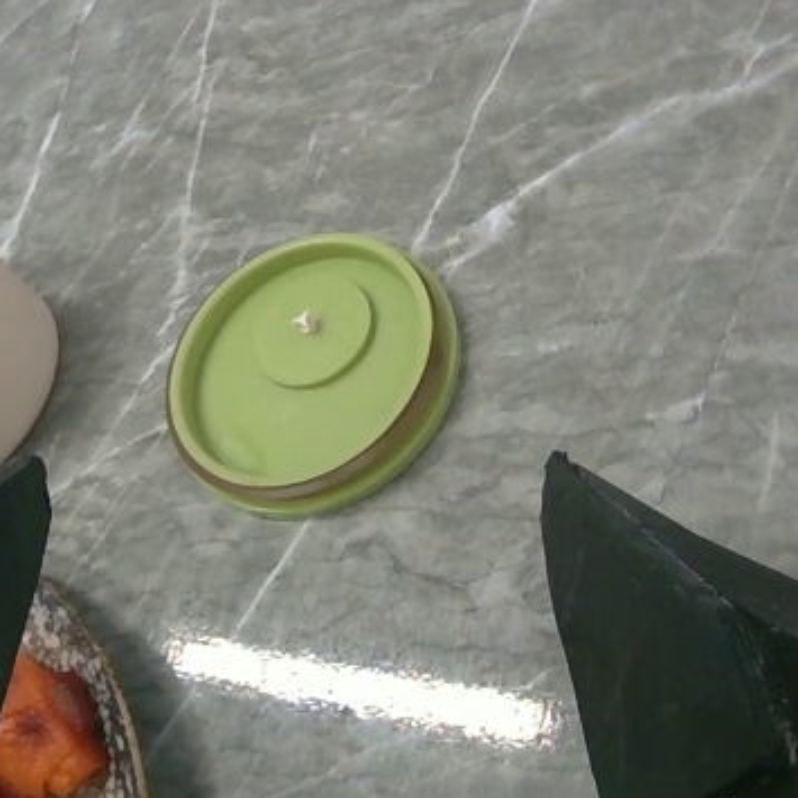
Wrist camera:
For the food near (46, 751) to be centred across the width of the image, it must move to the right.
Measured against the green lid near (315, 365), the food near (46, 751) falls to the left in the image.
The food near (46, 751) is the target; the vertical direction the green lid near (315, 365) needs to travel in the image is down.
